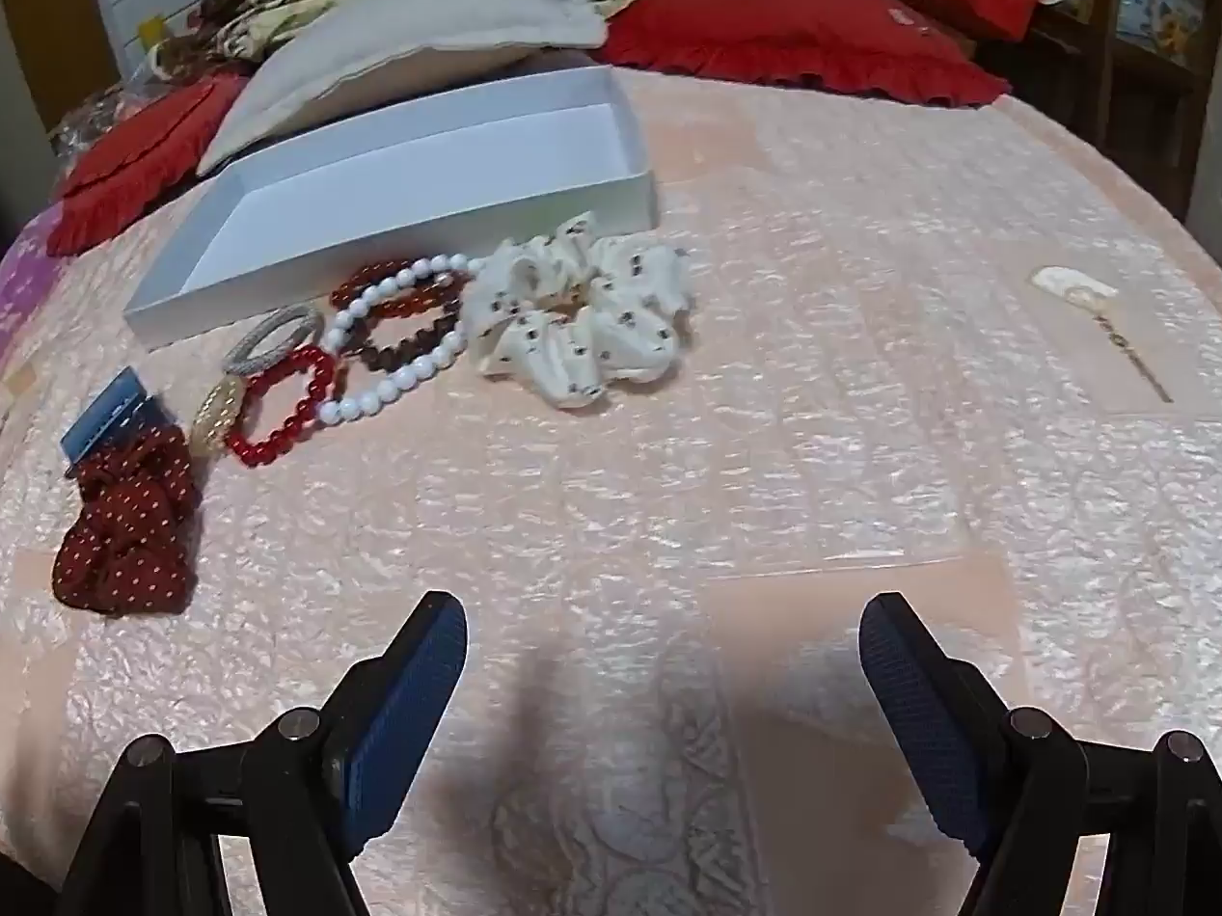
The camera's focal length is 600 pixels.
Work out how far the cream scrunchie is from the camera's viewpoint.
22.0 centimetres
Would the cream scrunchie go between two walls 4.5 centimetres apart? Return a boolean.
false
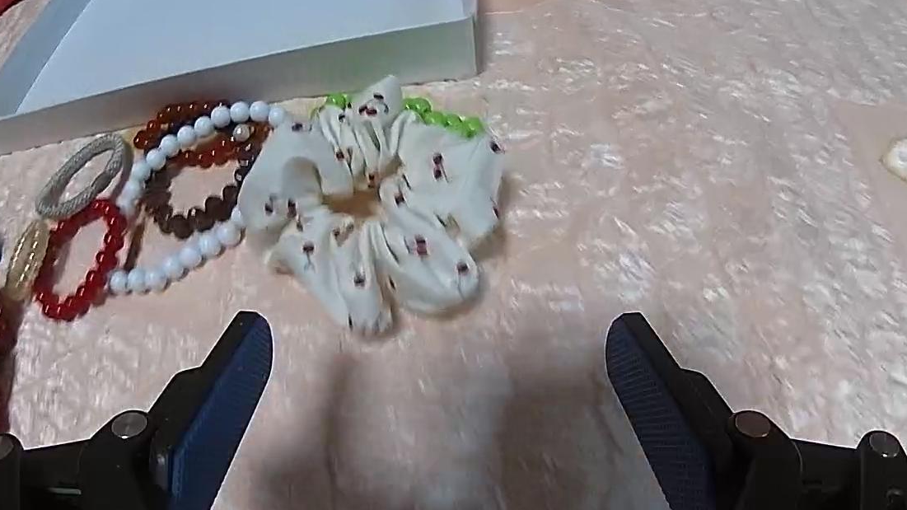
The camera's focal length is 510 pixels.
Work out how far the cream scrunchie is from the camera's viewpoint.
15.7 centimetres
